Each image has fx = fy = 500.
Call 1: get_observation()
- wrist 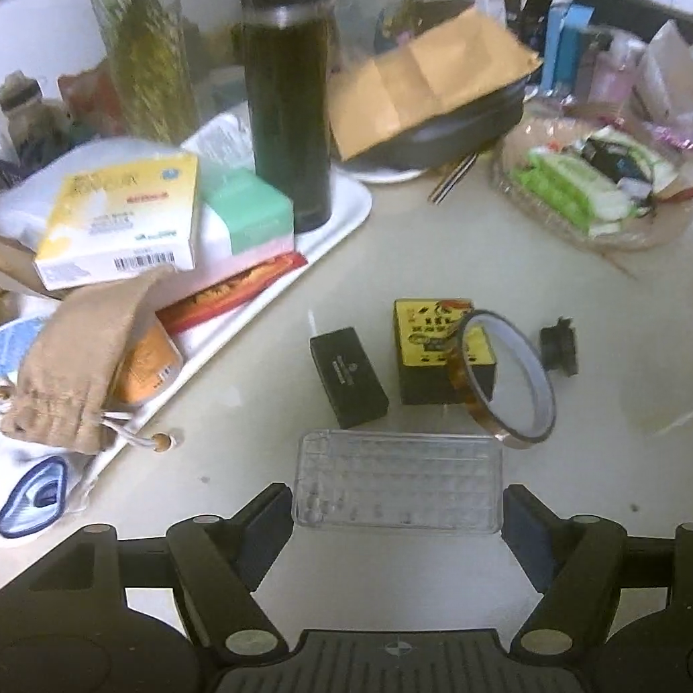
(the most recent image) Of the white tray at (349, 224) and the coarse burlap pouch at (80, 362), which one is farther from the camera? The white tray
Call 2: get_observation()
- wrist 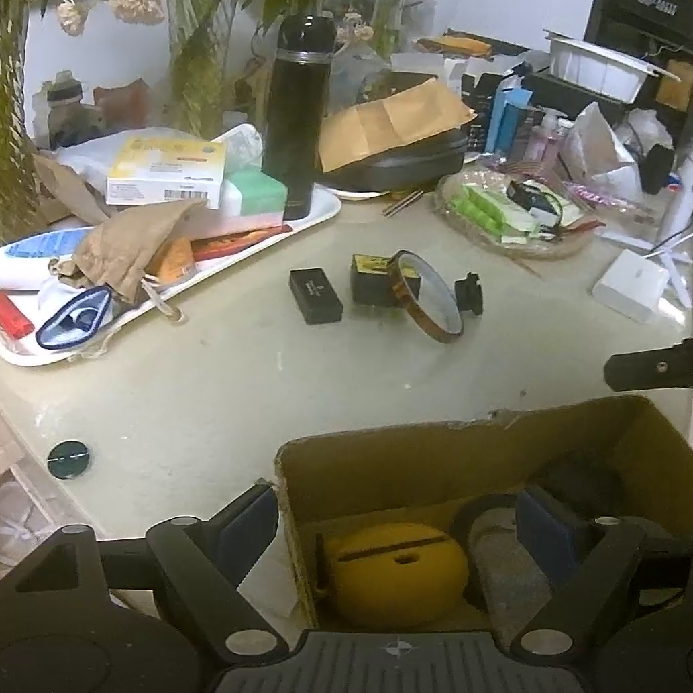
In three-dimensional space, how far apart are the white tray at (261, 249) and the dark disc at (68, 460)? 30.6 cm
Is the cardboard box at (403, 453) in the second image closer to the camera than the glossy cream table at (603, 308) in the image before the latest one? Yes
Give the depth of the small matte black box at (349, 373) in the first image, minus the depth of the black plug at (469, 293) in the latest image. -14.1 cm
